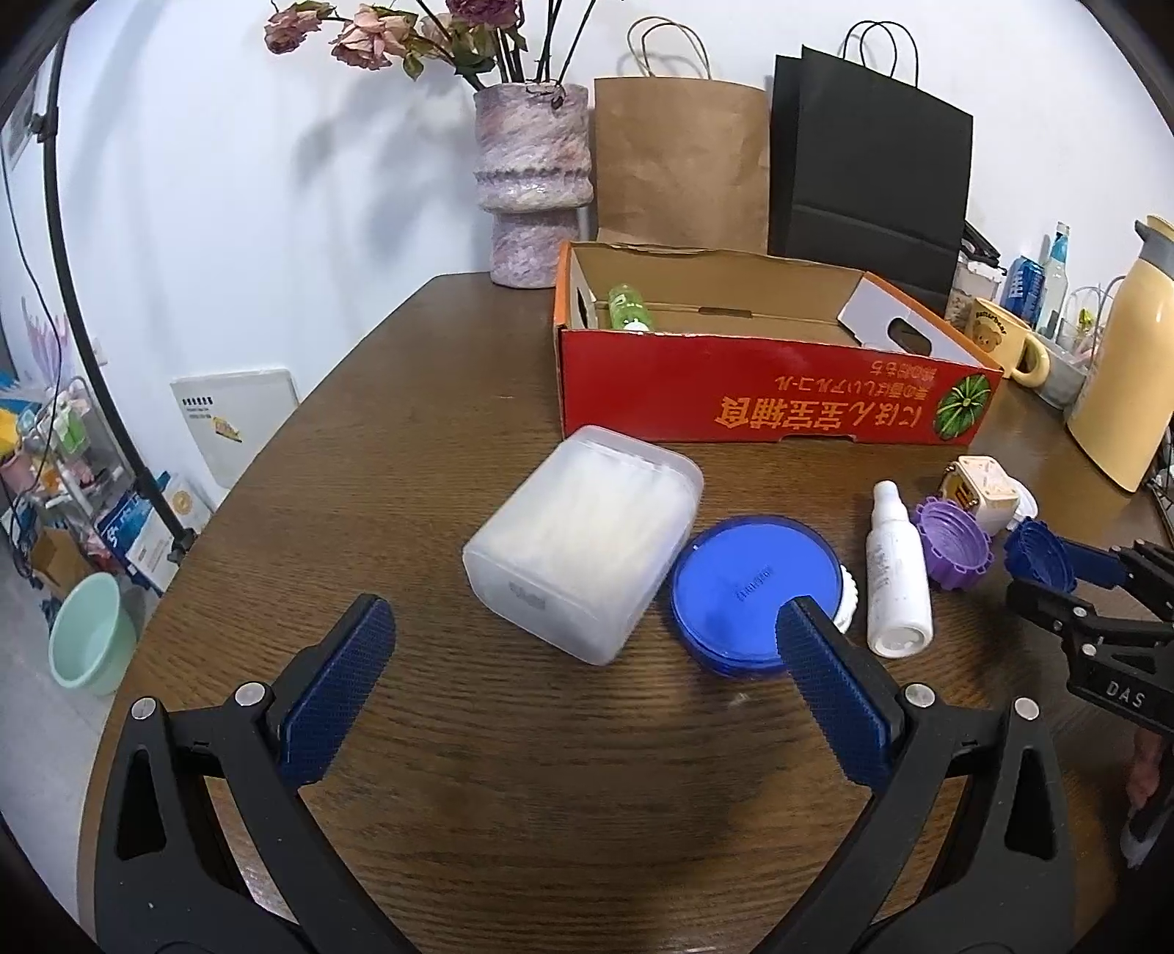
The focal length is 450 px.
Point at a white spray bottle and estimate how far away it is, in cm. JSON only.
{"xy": [899, 584], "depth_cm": 14.4}
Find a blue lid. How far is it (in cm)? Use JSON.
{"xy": [731, 584], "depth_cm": 15.3}
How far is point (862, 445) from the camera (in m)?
0.257
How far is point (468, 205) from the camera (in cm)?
51.0
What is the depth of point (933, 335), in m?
0.292
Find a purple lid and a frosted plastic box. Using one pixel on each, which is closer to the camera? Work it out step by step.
Purple lid: pixel (955, 544), depth ≈ 17.3 cm
Frosted plastic box: pixel (572, 558), depth ≈ 14.6 cm
Depths: 14.6 < 17.3
Closer: frosted plastic box
